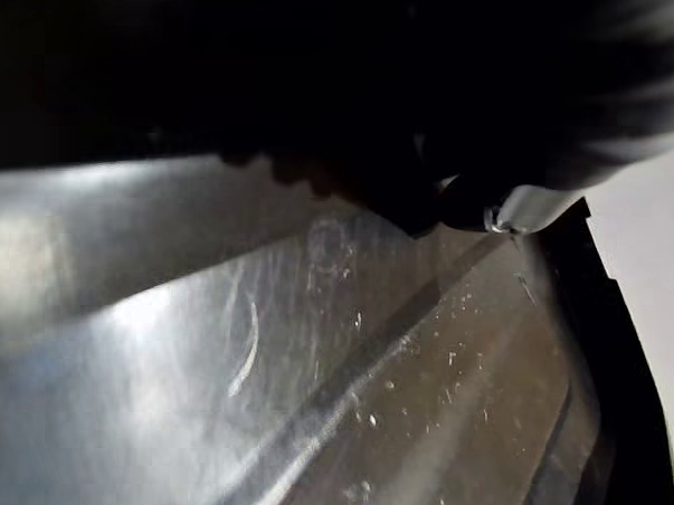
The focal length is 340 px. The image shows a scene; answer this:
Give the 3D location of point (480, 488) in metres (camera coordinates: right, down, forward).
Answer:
(0.042, 0.069, 0.096)

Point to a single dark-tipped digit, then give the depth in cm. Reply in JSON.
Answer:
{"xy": [509, 210], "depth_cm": 6.9}

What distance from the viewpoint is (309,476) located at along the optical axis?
63 millimetres

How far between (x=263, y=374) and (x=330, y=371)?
0.051 ft

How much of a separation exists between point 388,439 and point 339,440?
0.015 metres

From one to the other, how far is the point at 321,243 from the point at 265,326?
2.3cm

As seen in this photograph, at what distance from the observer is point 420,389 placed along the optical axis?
0.089 m

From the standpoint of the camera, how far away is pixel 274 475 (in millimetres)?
59

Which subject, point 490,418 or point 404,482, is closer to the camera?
point 404,482

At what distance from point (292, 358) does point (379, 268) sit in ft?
0.108

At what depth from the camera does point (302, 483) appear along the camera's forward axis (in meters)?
0.062

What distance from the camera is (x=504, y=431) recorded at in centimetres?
11.1

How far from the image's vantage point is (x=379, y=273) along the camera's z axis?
0.282 feet

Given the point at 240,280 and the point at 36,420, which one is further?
the point at 240,280

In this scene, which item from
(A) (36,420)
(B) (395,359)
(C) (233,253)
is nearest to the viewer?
(A) (36,420)

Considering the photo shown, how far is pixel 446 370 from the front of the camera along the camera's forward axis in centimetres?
9.7

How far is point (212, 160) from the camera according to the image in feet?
0.207

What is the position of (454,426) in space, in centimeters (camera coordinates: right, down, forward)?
(3.3, 4.9, 9.3)
